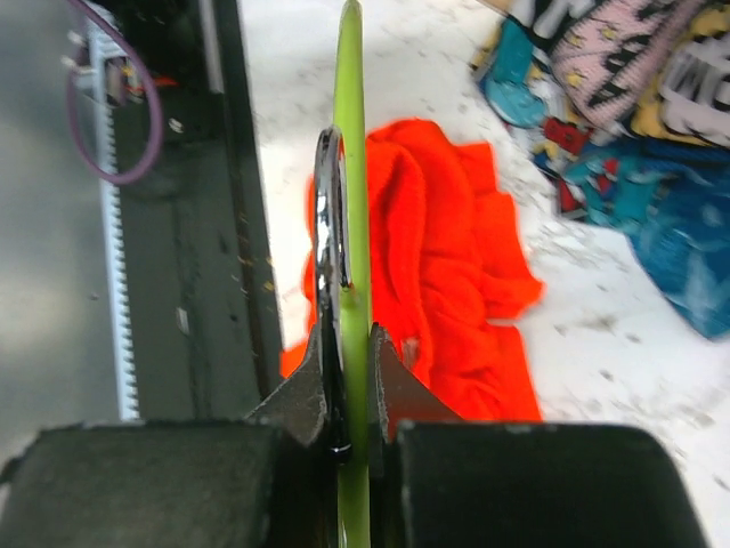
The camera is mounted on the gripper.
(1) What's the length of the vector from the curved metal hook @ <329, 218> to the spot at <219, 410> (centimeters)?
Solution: 34.6
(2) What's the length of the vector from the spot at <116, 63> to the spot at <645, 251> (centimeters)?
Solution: 57.6
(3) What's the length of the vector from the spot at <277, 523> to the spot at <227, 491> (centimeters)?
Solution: 1.1
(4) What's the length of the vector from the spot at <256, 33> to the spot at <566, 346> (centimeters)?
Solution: 45.5
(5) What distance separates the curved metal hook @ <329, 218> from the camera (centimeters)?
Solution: 11.7
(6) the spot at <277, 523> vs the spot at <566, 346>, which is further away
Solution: spot at <566, 346>
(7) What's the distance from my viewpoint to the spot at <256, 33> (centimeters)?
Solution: 47.6
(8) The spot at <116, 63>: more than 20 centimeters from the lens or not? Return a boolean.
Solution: True
